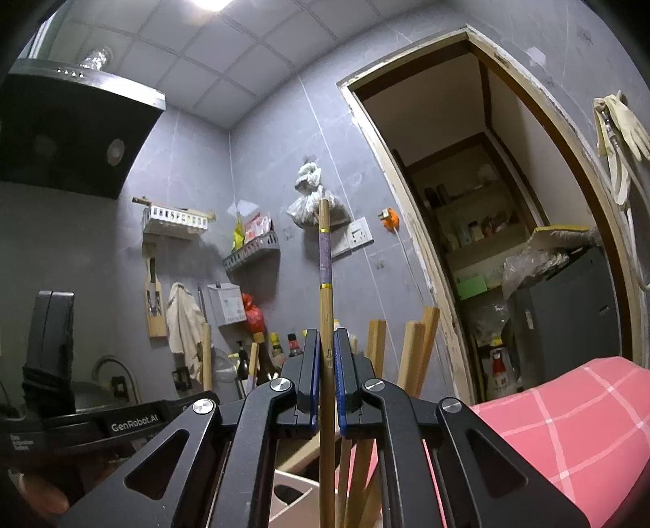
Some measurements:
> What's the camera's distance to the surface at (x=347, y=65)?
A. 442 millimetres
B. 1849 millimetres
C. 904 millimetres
C
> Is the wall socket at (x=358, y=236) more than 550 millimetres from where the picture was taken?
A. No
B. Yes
B
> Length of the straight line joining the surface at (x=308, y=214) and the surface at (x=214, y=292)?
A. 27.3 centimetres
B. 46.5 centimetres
B
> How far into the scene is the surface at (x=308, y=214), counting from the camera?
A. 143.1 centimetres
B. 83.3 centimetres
B
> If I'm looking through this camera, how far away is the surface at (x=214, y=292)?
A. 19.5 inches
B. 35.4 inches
B
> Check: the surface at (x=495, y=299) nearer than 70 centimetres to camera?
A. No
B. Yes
A
